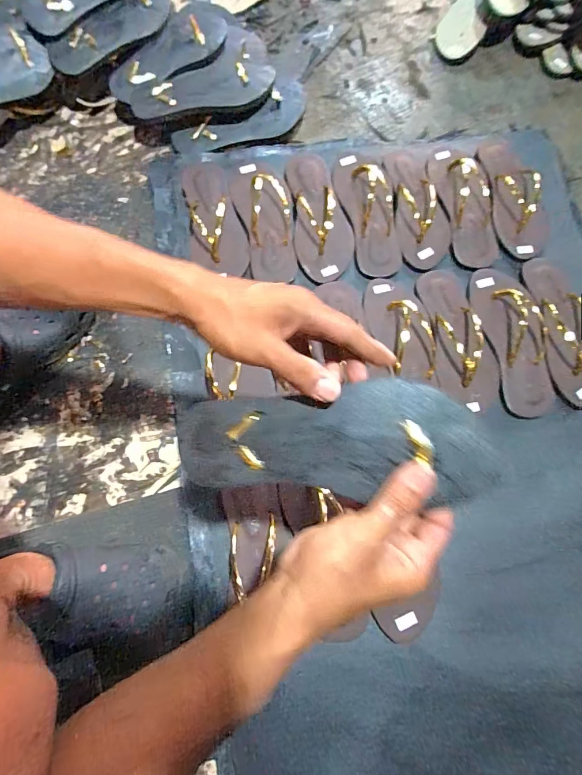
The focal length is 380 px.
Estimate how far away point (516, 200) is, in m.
0.629
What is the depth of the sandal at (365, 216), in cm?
61.6
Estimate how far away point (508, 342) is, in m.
0.556
